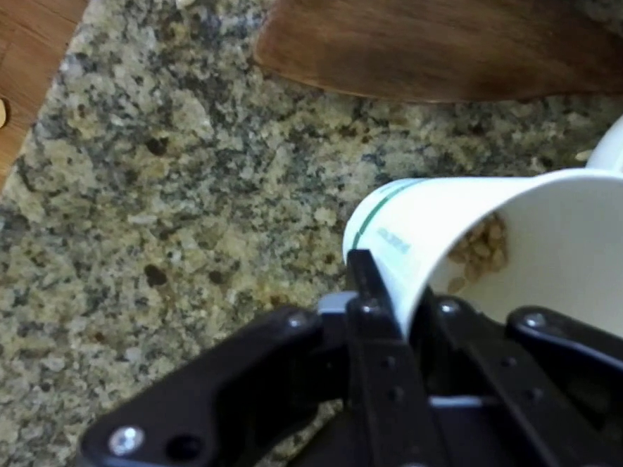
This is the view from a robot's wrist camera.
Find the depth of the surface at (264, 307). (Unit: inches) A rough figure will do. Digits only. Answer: 10
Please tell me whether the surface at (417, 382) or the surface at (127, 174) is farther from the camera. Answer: surface at (127, 174)
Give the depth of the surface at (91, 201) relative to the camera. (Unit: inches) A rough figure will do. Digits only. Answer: 9
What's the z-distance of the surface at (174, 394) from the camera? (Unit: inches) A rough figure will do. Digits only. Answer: 4
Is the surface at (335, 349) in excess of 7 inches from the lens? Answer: No.
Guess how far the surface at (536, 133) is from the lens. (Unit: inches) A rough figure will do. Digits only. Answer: 9
